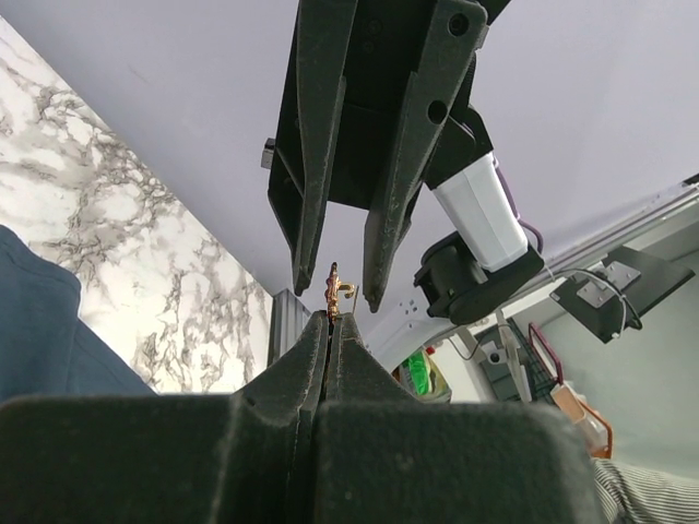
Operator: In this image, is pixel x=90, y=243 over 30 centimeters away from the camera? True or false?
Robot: true
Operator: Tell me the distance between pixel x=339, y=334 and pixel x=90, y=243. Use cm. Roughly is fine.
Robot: approximately 49 centimeters
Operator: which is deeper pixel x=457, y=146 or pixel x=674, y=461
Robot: pixel x=674, y=461
